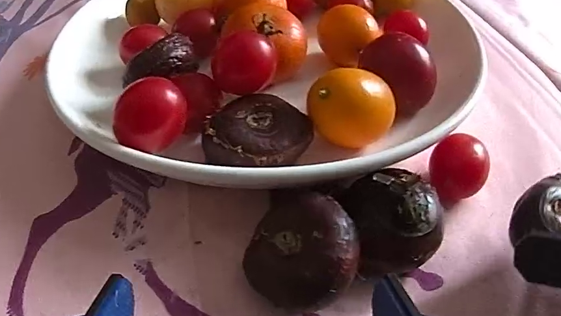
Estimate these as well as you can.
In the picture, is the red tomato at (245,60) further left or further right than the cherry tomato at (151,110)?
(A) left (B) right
B
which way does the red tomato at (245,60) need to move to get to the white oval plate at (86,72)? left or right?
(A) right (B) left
B
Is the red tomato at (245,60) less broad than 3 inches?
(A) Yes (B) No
A
